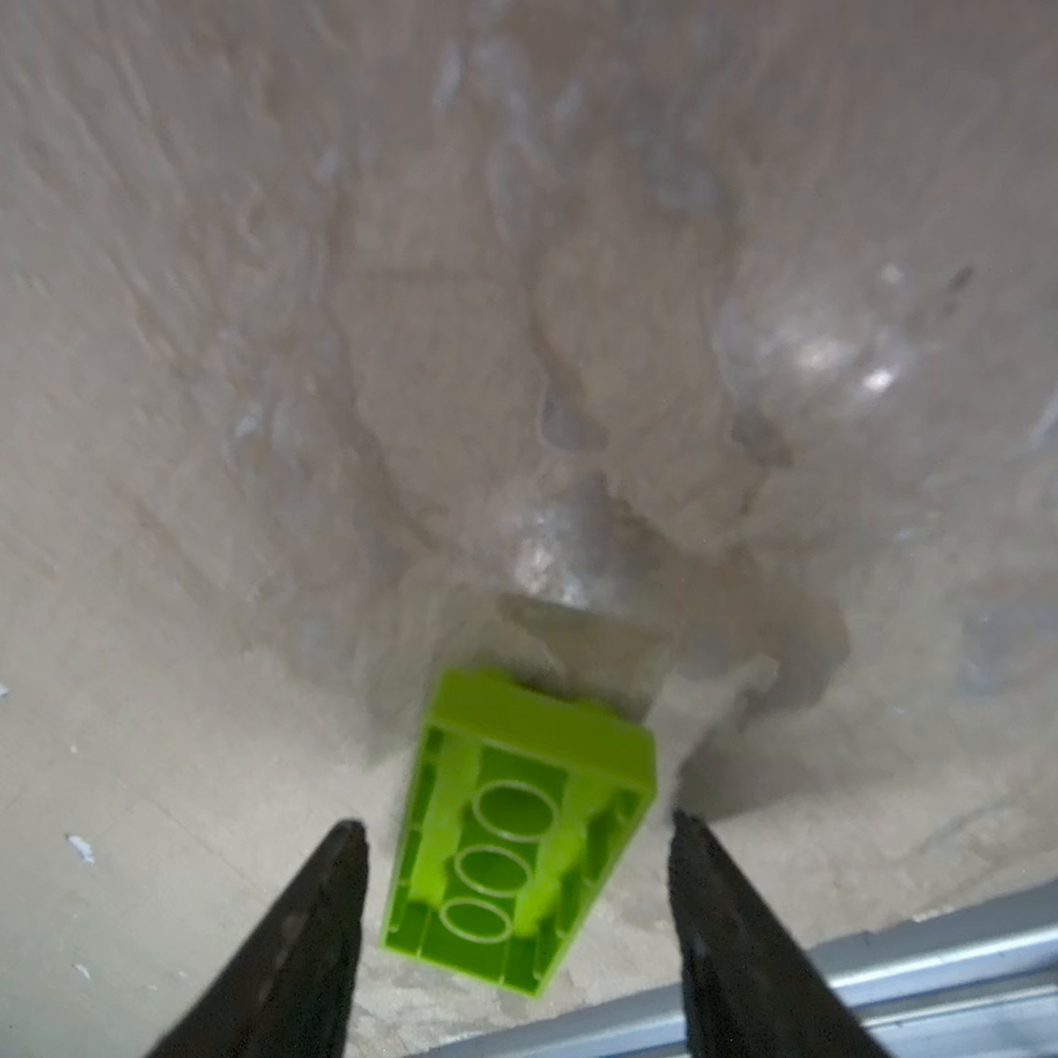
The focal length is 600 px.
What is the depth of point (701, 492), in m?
0.070
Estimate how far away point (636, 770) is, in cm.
7.6
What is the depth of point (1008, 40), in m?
0.047
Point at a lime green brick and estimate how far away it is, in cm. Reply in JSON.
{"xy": [537, 773], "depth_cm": 8.1}
